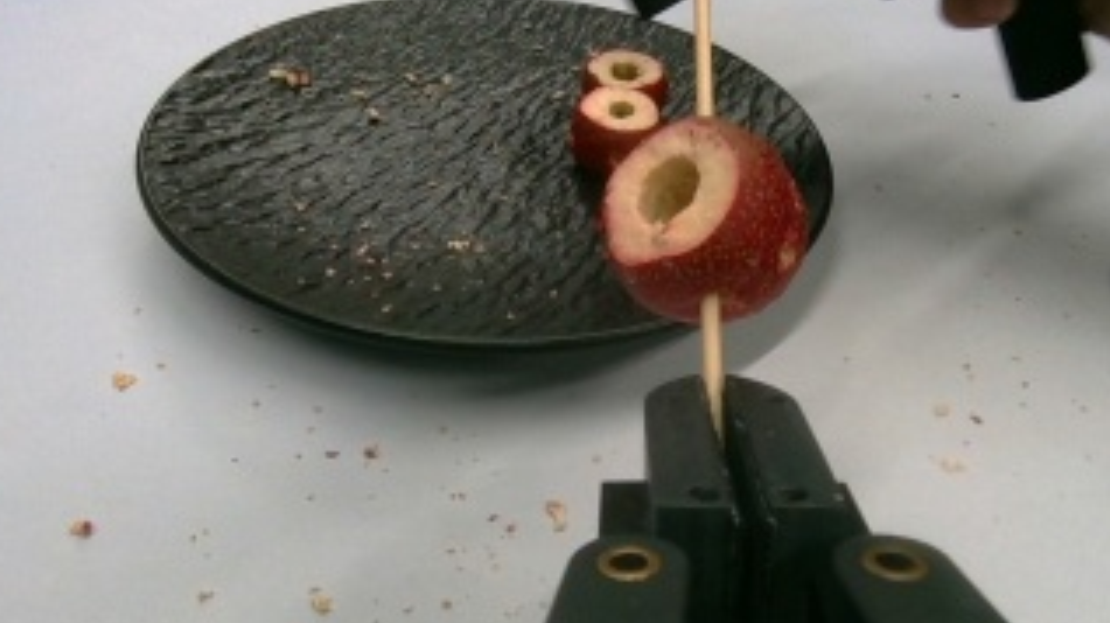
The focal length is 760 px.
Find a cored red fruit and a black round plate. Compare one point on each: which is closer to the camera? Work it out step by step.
Cored red fruit: at (698, 218), depth ≈ 9.3 cm
Black round plate: at (327, 190), depth ≈ 22.5 cm
Depths: 9.3 < 22.5
Answer: cored red fruit
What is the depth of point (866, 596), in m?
0.07
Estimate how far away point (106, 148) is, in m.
0.25
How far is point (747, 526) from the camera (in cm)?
8.2
